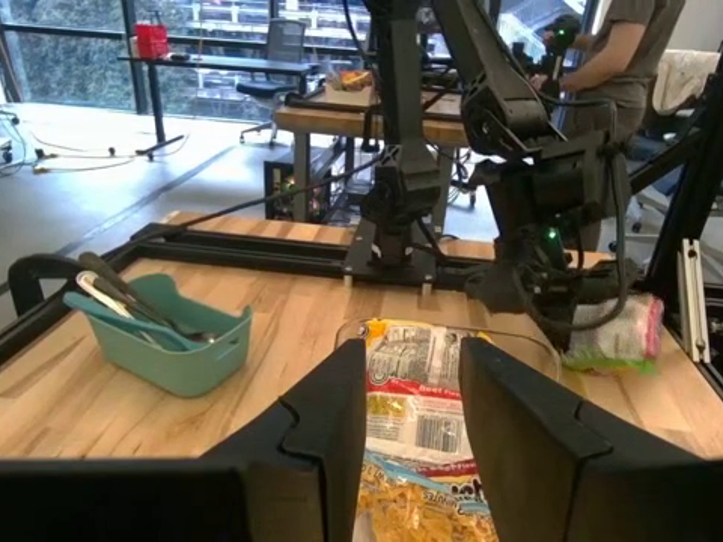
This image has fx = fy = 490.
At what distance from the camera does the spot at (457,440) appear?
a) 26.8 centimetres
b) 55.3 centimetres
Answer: a) 26.8 centimetres
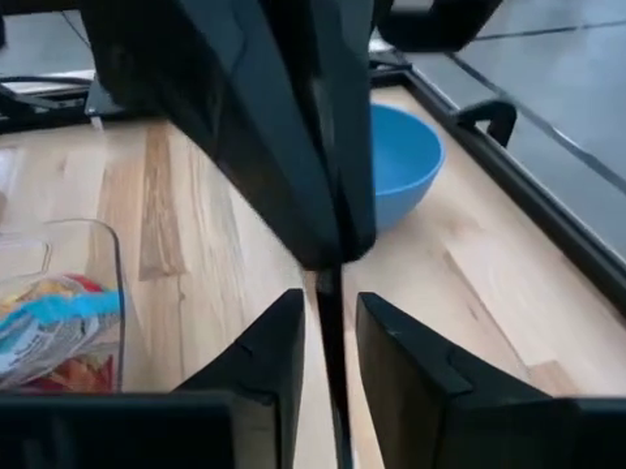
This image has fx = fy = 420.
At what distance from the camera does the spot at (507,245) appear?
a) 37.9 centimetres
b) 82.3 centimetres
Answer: a) 37.9 centimetres
